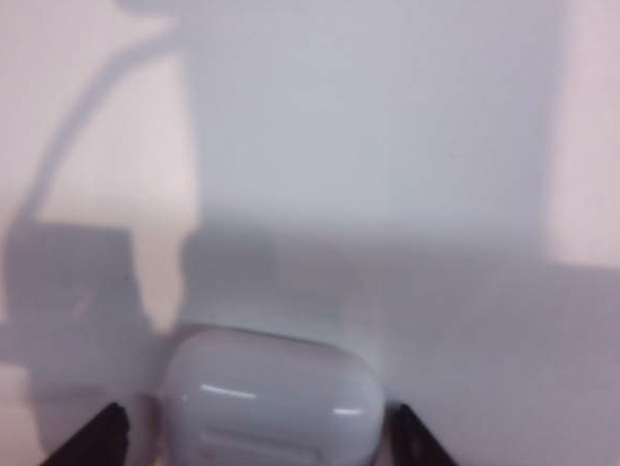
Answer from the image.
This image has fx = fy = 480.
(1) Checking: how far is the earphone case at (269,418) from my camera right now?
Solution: approximately 3.4 inches
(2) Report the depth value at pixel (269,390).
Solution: approximately 3.5 inches
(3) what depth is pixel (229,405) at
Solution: approximately 3.5 inches
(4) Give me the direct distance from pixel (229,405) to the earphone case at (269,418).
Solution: approximately 0.3 inches
